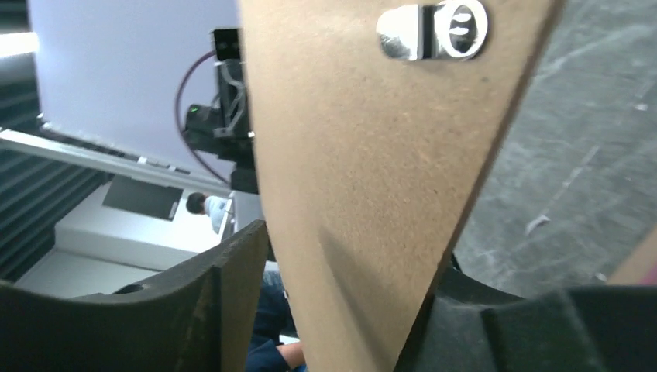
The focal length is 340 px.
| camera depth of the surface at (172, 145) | 88.9 centimeters |
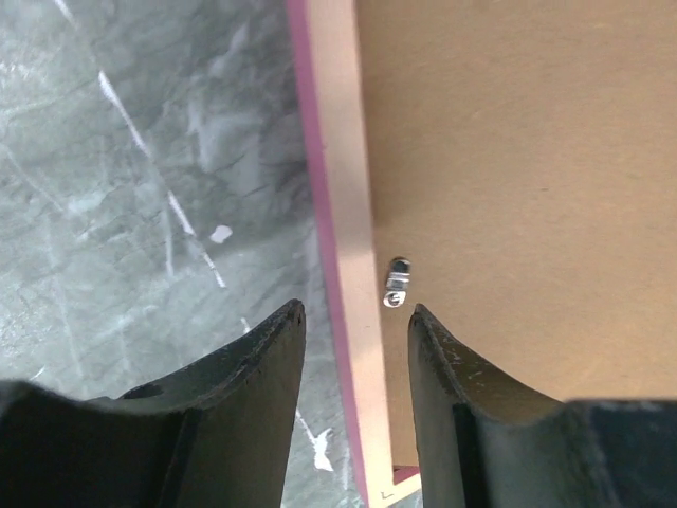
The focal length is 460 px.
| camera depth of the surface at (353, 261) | 17.2 centimeters |
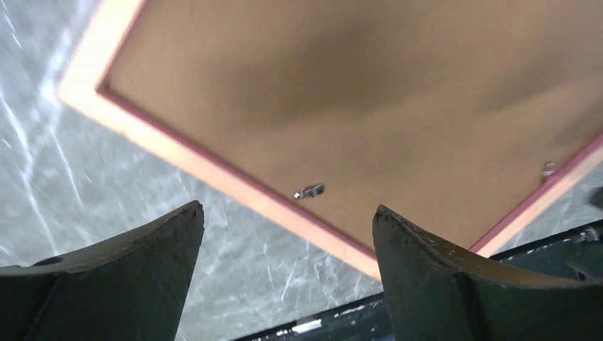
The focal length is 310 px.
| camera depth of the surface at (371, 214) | 24.9 centimeters |
